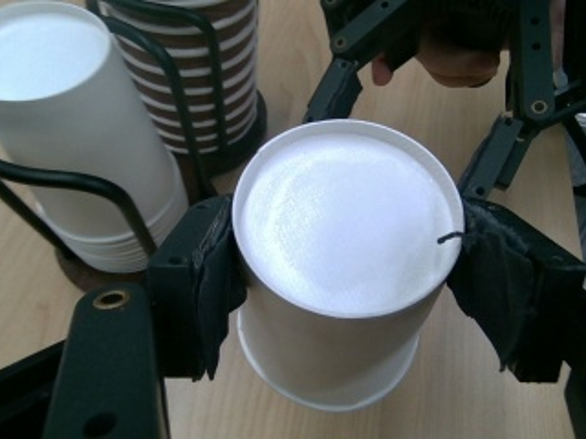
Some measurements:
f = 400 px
What's the overall length of the white paper cup located at <348, 207>? (in centimetres) Round it.
Answer:
9
How much is the width of the white paper cup located at <348, 207>? (in centimetres) Round it.
Answer:
5
Estimate how far from the lens the white paper cup located at <348, 207> is. (in centimetres) Round it.
Answer:
10
